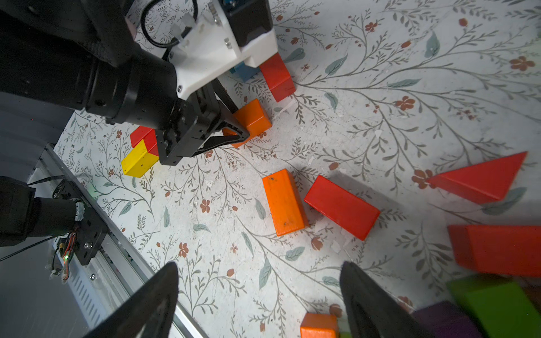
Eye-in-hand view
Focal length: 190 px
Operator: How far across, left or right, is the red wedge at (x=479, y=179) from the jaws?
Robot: Approximately 16.2 centimetres to the right.
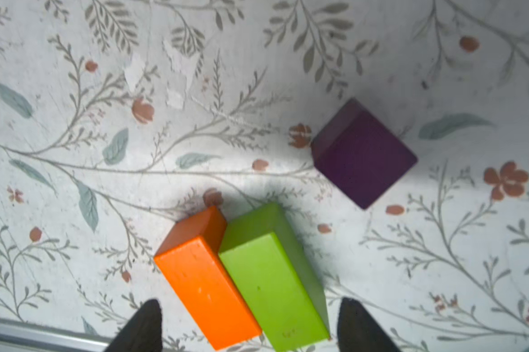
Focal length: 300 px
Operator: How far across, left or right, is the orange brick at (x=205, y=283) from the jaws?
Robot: Approximately 2.5 centimetres to the left.
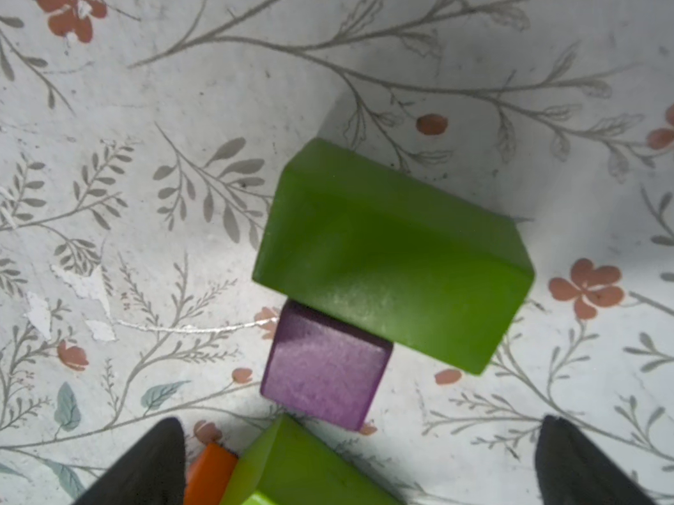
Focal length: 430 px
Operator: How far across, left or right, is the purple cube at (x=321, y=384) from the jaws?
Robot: Approximately 1.3 centimetres to the left.
